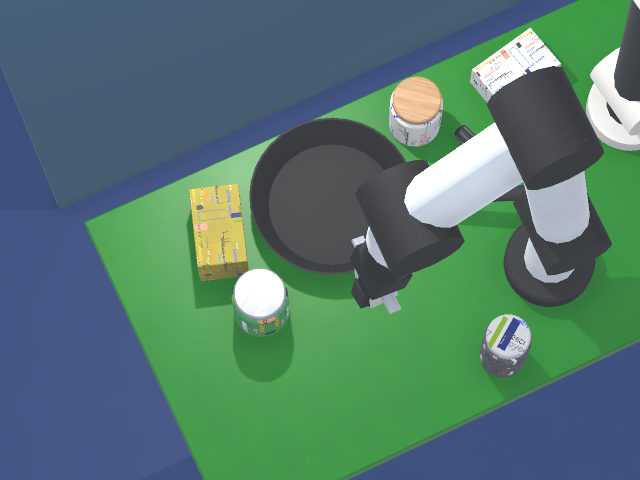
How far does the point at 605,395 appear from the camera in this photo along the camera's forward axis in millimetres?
3868

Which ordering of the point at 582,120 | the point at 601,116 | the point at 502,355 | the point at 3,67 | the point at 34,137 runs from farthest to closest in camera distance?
1. the point at 34,137
2. the point at 3,67
3. the point at 601,116
4. the point at 502,355
5. the point at 582,120

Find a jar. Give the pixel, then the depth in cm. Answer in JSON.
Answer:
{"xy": [505, 345], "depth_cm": 285.3}

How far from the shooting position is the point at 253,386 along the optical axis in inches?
116.37

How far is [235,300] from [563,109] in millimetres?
721

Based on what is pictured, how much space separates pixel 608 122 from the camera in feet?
9.955

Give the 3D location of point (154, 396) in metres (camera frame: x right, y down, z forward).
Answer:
(-0.310, 0.294, 3.872)

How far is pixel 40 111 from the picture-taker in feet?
11.527

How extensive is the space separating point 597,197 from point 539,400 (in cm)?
90.5

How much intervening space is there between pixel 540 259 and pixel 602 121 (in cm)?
32.8

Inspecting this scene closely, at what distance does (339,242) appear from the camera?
301.5 centimetres

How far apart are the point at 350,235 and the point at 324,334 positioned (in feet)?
0.502

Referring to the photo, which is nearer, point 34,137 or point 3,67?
point 3,67

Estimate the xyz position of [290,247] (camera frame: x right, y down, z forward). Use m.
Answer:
(-0.043, 0.011, 3.013)

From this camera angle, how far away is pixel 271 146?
301.7 cm

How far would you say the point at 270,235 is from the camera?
2997mm

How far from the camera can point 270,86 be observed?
3897 mm

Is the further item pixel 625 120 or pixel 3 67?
pixel 3 67
